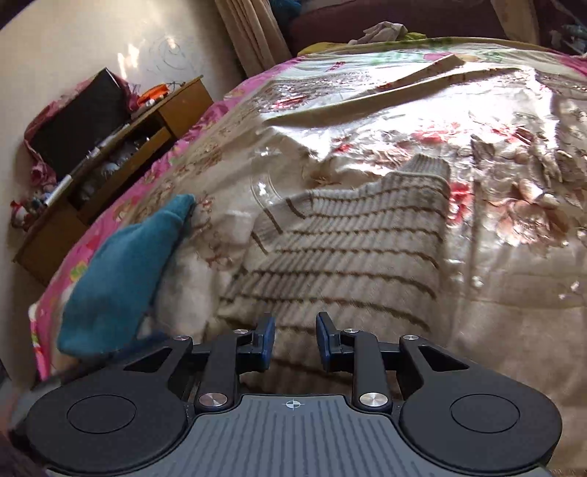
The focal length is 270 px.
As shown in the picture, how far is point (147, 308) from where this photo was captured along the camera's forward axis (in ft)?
1.180

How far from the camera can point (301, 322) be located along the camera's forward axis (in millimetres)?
200

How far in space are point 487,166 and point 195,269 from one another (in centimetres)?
41.3

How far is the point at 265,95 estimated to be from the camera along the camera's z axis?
78.3 centimetres

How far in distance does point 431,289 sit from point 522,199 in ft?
0.606

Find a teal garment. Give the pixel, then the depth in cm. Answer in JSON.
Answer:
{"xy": [121, 271], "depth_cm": 34.1}

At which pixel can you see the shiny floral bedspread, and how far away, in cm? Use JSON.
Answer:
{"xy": [514, 293], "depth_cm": 18.4}

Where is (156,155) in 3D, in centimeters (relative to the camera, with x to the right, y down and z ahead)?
(-71.2, -50.5, 121.2)

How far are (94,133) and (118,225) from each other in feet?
3.522

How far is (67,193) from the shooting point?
2.902 feet

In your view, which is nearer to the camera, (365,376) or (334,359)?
(365,376)

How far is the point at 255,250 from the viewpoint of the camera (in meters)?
0.278

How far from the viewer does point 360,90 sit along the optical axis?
57.6cm

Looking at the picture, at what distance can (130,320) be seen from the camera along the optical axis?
0.324 meters

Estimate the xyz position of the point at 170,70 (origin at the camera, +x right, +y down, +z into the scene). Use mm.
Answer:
(-926, -1359, 1541)

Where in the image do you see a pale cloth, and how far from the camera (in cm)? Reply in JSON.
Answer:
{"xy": [381, 31], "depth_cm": 117.7}

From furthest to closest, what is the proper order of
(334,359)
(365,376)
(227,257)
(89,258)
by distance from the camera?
(89,258), (227,257), (334,359), (365,376)

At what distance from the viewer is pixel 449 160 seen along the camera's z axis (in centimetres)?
30.8

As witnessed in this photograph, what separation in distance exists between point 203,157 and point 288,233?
46.2 cm

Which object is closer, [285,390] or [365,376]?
[365,376]
